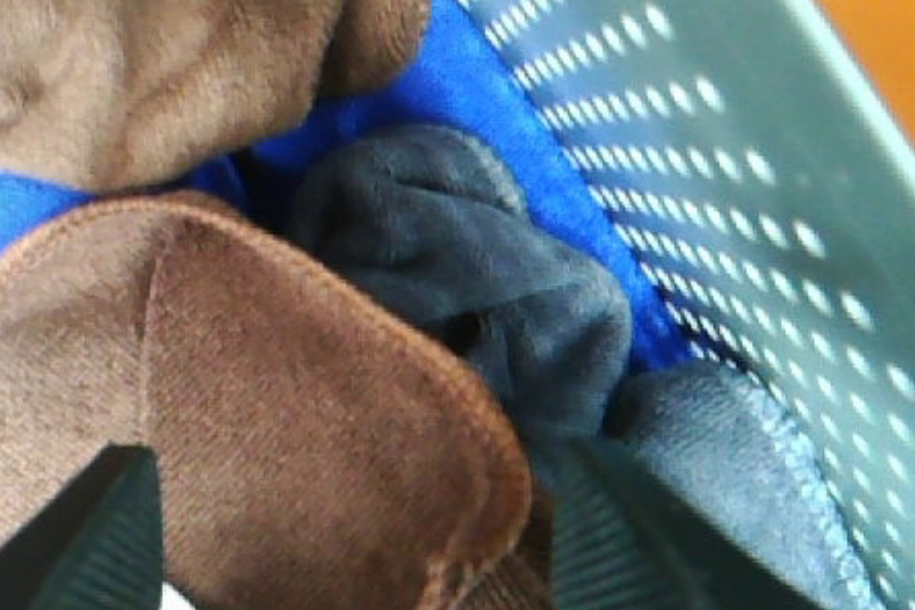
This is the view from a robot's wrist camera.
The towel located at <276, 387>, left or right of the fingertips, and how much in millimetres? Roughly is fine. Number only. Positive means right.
-12
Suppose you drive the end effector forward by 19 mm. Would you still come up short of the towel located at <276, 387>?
yes
